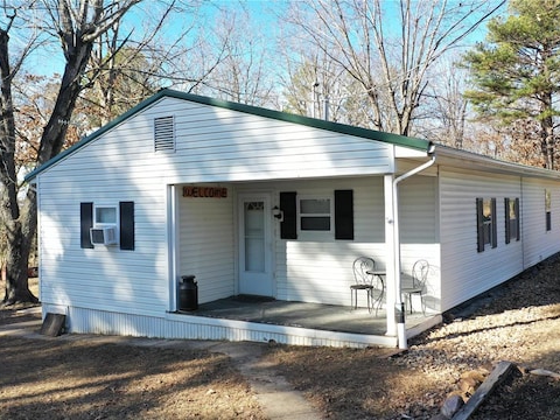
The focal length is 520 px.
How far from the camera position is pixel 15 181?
13447mm

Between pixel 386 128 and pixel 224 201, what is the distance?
15380 millimetres

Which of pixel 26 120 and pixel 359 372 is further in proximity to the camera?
pixel 26 120

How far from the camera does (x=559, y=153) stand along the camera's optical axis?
81.1 ft

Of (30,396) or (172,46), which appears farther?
(172,46)

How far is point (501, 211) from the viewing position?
11160 mm

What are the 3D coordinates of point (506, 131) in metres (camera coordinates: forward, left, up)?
(24.97, -11.04, 3.83)

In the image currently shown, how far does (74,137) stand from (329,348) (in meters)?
17.4

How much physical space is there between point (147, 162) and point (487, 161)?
5754mm

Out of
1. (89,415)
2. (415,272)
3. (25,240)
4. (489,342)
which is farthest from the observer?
(25,240)

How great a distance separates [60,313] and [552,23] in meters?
21.1

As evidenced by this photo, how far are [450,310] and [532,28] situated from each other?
17.3m

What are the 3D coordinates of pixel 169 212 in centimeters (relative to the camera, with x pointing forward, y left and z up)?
(873, 183, -5)

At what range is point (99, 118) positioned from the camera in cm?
2050

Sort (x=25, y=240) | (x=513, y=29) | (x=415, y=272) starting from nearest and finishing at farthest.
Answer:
(x=415, y=272), (x=25, y=240), (x=513, y=29)

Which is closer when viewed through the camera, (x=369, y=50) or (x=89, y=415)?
(x=89, y=415)

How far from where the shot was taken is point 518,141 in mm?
24517

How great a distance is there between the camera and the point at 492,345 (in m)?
6.59

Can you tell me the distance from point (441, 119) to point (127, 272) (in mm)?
23466

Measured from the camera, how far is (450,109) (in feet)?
92.6

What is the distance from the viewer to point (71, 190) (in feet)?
32.6

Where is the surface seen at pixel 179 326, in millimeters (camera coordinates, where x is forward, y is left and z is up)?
(8655, 1665, -1920)

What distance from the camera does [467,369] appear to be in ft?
18.6
